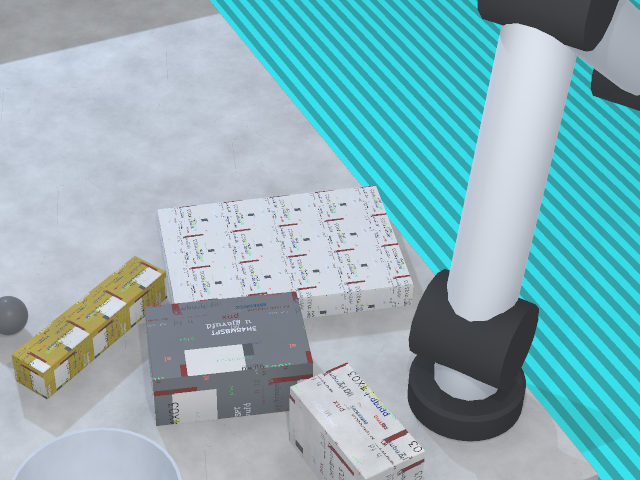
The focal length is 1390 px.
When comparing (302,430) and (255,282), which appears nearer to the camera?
(302,430)

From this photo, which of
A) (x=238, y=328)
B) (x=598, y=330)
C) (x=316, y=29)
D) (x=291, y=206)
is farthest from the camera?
(x=316, y=29)

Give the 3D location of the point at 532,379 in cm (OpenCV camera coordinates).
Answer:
(34.6, 22.7, 226.0)

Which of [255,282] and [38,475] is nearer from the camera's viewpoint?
[38,475]

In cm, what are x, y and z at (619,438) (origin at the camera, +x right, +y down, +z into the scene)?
(46.8, 31.0, 216.8)

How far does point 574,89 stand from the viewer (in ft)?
9.522

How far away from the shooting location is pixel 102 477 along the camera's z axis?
1.260 m

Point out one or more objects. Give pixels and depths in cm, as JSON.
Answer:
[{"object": "book", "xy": [288, 251], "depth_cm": 147.4}]

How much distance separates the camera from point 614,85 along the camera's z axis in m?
1.367

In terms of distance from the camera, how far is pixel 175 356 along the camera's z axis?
1.301 m

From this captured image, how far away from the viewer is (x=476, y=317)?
1.249 metres

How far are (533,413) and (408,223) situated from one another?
1.228 meters

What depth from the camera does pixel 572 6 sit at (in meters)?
1.081

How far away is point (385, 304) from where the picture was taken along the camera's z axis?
1.449 m

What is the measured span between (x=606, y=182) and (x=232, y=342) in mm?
1502

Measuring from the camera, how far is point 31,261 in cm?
149.5

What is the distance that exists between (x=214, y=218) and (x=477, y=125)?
4.495 ft

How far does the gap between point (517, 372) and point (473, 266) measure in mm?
136
